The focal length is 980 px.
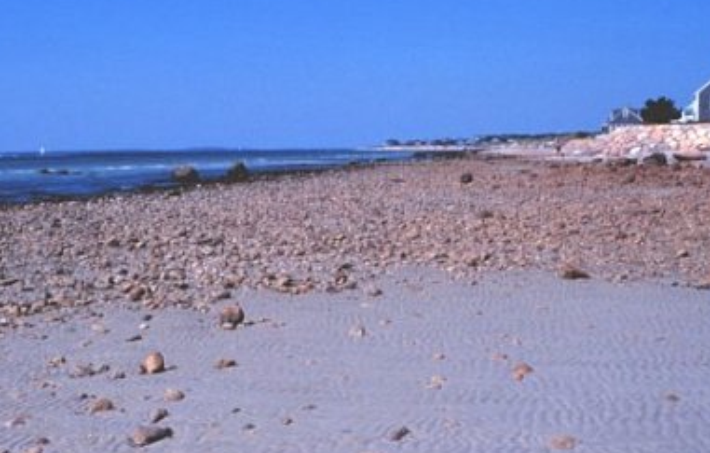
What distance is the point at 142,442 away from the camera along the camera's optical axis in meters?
6.44

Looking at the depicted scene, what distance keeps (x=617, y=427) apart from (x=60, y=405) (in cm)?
409

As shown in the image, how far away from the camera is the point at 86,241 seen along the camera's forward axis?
19640mm

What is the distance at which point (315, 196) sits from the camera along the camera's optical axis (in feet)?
108

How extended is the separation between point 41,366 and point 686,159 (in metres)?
36.7

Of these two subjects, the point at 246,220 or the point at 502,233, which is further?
the point at 246,220

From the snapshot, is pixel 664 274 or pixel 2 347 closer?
pixel 2 347

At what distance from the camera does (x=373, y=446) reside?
6.23 m

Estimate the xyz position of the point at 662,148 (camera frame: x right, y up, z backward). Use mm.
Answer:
(17381, 4411, -56008)

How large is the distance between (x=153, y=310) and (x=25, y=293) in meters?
2.64

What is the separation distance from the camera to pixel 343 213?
81.5 feet

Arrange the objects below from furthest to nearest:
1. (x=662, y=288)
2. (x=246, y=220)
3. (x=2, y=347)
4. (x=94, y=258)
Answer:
1. (x=246, y=220)
2. (x=94, y=258)
3. (x=662, y=288)
4. (x=2, y=347)

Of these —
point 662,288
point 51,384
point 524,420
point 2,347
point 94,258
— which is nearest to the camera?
point 524,420

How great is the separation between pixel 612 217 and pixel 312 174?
3527 centimetres

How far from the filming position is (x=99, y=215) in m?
27.2

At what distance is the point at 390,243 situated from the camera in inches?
684

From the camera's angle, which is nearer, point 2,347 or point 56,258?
point 2,347

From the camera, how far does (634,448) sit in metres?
6.07

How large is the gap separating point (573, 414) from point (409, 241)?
430 inches

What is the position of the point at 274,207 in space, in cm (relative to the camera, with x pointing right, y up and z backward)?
(-228, 53, -2801)

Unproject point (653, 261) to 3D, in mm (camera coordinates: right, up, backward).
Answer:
(4254, -508, -14076)

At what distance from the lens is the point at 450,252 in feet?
51.3

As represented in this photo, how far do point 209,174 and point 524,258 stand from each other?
154ft
